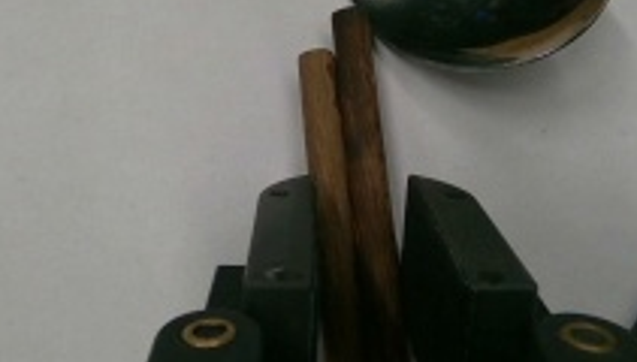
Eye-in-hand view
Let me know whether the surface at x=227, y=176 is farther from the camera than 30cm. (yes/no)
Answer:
no
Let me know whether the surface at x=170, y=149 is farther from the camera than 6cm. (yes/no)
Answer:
yes
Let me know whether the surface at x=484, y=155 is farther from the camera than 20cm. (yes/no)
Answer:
no
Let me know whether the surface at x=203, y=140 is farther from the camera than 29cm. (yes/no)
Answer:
no
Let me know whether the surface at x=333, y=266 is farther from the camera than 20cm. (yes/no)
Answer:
no
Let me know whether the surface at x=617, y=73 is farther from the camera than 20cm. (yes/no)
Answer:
no
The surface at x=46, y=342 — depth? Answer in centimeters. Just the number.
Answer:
10.7
